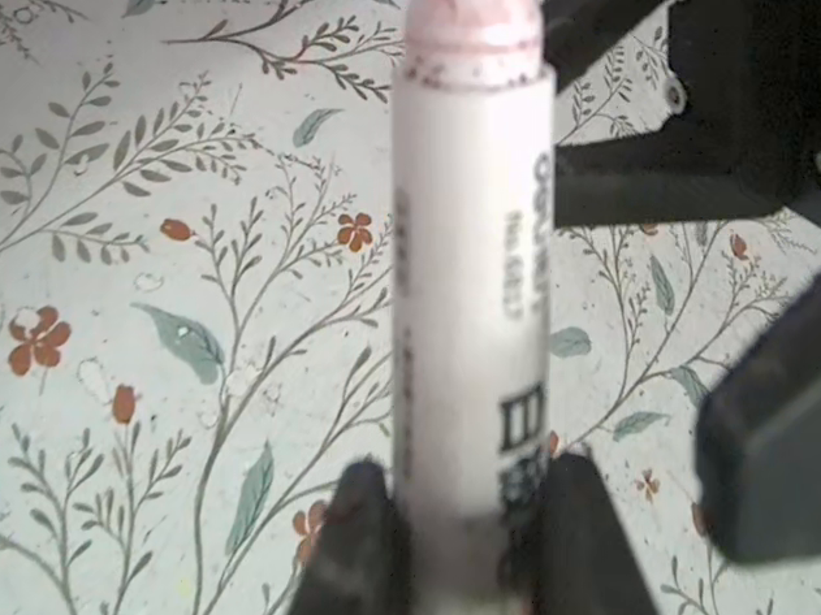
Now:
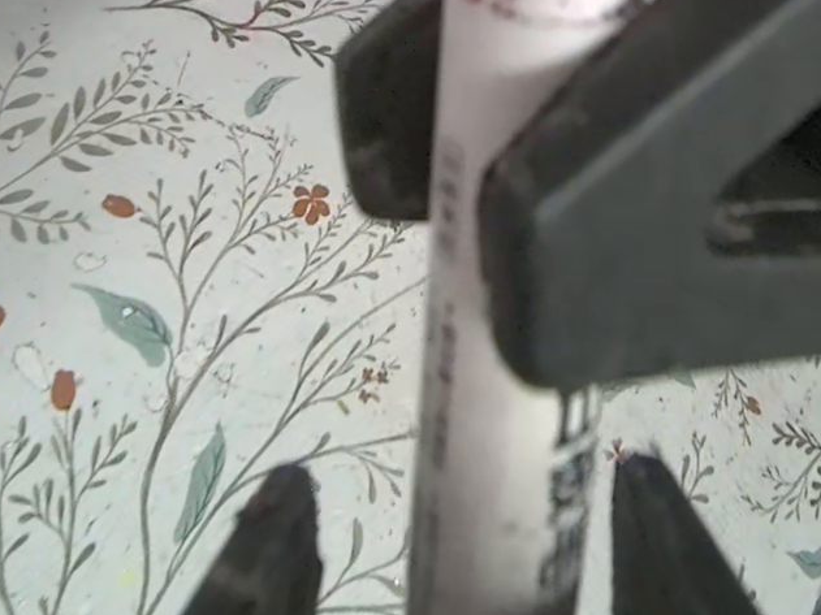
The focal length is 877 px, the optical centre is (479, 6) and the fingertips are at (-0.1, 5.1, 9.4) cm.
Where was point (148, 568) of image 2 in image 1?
[201, 578]
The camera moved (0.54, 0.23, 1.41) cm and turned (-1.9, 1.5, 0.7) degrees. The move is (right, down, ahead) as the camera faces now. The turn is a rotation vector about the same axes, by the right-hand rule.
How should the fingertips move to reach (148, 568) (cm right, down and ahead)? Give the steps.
In image 1: (201, 578)
Lens distortion: small
With the camera's turn undone = (201, 578) rotated by (1.9, -1.5, -0.7) degrees = (188, 545)
Shift in x = 188 - 148 = 40 px
Pixels from centre = 188 - 479 = -291 px
Depth = (focal length × move right - pixels from centre × move ahead) / shift = (877 × 0.54 - (-291) × 1.41) / 40 = (473.58 - (-410.31)) / 40 = 883.89 / 40 = 22.1 cm
Right of the camera ≈ -8.3 cm
Down from the camera ≈ 13.3 cm
Offset = (right, down, depth) - fingertips = (-8.3, 13.3, 22.1) - (-0.1, 5.1, 9.4) = (-8.2, 8.2, 12.7) cm
Would the fingertips close on that exact spot? no
